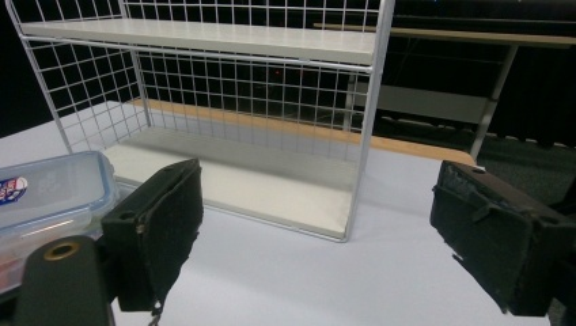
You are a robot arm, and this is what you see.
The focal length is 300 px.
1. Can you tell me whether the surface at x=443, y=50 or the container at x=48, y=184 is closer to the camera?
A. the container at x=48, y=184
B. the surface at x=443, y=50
A
